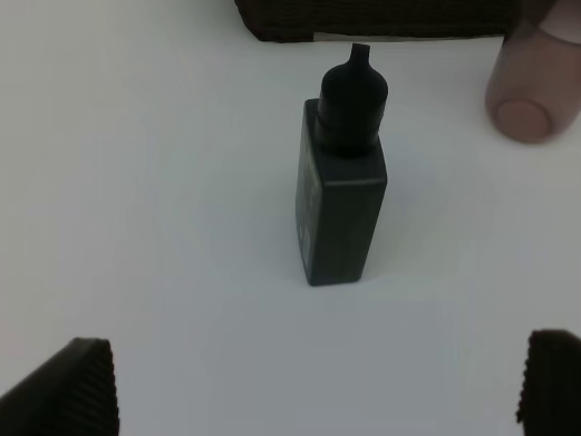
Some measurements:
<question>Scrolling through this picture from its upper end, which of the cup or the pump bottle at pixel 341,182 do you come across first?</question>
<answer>the cup</answer>
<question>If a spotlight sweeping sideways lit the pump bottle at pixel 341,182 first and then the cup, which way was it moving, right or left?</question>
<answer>right</answer>
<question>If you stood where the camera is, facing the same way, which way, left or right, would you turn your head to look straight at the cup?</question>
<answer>right</answer>
